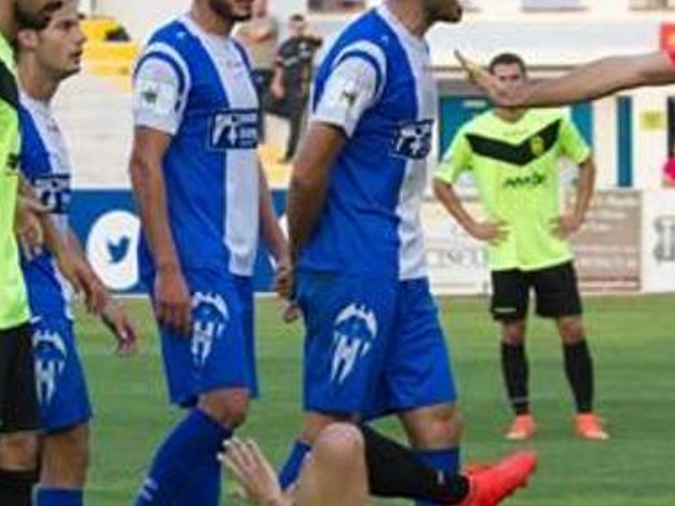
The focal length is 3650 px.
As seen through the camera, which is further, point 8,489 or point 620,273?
point 620,273

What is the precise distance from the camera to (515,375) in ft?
69.3

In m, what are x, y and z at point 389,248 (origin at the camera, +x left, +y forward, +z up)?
(-0.17, 12.38, 0.02)

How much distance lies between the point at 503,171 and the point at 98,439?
3098 millimetres

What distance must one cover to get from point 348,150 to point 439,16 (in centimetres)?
57

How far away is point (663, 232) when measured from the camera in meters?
41.3

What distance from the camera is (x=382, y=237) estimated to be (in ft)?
40.6

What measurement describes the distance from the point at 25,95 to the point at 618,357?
1781 cm

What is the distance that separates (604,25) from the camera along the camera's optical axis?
65.9 metres

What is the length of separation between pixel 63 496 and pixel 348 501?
1802 mm

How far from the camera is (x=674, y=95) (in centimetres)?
6307

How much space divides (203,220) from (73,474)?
45.4 inches

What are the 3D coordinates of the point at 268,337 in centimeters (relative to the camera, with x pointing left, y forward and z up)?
(62, 3251, -75)

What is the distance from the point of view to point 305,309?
40.8ft

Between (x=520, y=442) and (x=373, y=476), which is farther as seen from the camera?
(x=520, y=442)

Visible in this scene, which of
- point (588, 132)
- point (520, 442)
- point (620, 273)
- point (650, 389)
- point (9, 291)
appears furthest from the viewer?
point (588, 132)

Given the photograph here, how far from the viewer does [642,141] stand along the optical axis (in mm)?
62279

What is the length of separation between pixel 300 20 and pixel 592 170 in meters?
28.8

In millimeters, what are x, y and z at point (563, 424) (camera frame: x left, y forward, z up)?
(-1351, 21868, -1027)

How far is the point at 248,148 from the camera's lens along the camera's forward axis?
506 inches

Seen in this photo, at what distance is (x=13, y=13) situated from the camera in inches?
429

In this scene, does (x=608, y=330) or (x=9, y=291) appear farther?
(x=608, y=330)

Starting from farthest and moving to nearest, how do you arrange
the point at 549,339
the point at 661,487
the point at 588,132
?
1. the point at 588,132
2. the point at 549,339
3. the point at 661,487
